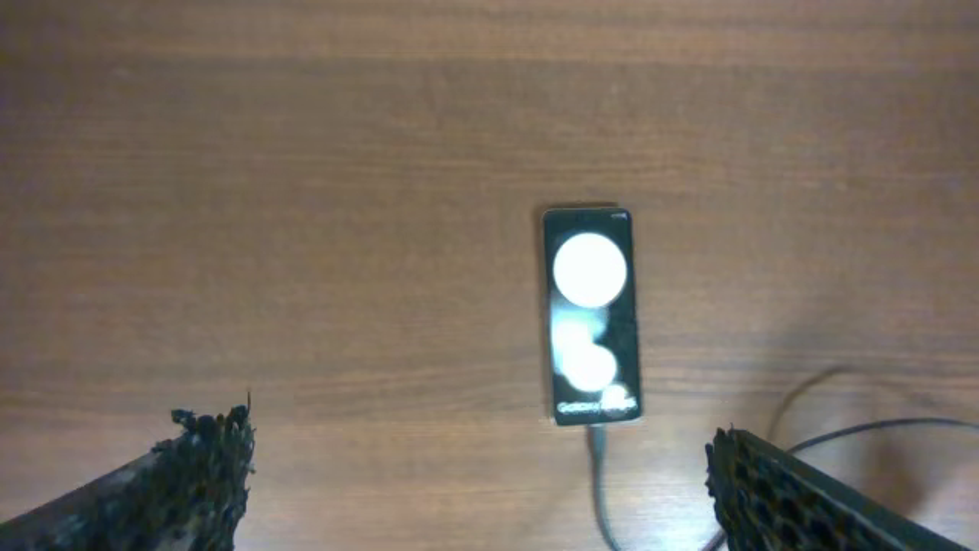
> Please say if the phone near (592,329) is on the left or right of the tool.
Right.
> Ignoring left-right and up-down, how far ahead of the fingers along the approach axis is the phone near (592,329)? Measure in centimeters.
About 25.5 centimeters.
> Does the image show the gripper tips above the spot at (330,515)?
Yes.
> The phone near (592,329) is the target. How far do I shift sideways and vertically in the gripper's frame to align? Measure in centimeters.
7.9 centimeters to the right; 13.3 centimeters down.
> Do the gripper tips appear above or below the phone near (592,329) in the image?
Below.
